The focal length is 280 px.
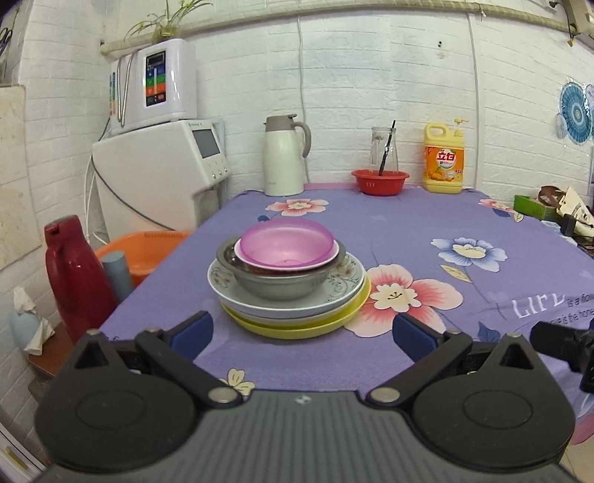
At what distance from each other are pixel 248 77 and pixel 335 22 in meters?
0.37

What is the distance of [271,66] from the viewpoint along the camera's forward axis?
809 millimetres

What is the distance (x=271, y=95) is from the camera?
852 millimetres

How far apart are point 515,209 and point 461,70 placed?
61.2 centimetres

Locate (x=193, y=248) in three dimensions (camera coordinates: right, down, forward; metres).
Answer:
(-0.210, 0.003, 0.483)

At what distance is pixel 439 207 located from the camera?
671 mm

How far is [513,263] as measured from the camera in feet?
1.20

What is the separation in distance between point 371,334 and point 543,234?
532mm

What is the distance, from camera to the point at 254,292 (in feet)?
0.89

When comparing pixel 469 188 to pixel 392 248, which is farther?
pixel 469 188

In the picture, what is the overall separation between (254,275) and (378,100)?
846 millimetres

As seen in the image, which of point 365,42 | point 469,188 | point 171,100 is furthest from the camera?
point 469,188

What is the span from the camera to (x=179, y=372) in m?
0.07

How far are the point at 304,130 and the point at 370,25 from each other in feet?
1.62

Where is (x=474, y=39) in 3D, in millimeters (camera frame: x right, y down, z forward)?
(649, -800, 688)

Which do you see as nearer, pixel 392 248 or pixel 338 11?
pixel 392 248

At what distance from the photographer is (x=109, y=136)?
73.0 centimetres

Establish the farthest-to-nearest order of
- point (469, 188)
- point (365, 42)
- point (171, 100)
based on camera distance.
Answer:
point (469, 188), point (365, 42), point (171, 100)

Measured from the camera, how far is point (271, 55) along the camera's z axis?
2.601 ft

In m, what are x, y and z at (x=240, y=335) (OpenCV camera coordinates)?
(-0.068, 0.090, 0.266)

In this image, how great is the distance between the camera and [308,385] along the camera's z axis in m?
0.20

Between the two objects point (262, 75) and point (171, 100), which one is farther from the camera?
point (262, 75)

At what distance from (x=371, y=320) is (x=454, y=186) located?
29.26 inches
